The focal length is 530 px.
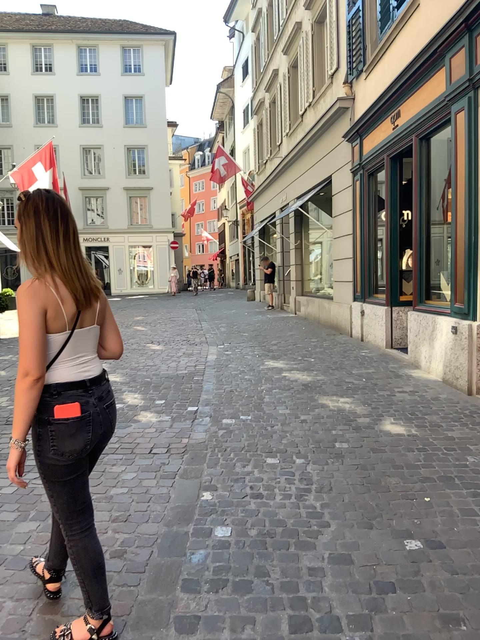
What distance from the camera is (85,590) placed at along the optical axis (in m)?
1.84

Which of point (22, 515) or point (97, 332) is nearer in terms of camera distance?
point (97, 332)

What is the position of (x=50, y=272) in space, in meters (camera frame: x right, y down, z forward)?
(-0.61, -0.15, 1.71)

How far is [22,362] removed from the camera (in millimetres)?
1666

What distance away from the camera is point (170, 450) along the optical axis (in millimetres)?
3789

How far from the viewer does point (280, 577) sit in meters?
2.24

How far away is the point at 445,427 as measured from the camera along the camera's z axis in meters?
4.06

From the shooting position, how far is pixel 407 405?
4703mm

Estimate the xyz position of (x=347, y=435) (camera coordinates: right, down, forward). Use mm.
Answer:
(801, 879, 4016)

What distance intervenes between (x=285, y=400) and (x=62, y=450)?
11.3 feet

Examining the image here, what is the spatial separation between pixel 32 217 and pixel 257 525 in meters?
1.84

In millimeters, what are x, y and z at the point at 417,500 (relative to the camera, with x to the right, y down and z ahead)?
(957, 987, 2898)

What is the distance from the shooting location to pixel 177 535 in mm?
2594

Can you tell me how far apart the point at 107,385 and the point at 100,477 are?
65.2 inches

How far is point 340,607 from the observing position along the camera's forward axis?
6.72 ft

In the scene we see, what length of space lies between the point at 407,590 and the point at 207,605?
0.80 metres

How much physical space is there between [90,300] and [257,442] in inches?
94.0

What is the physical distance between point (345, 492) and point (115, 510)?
4.20 ft

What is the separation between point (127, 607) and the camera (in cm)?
208
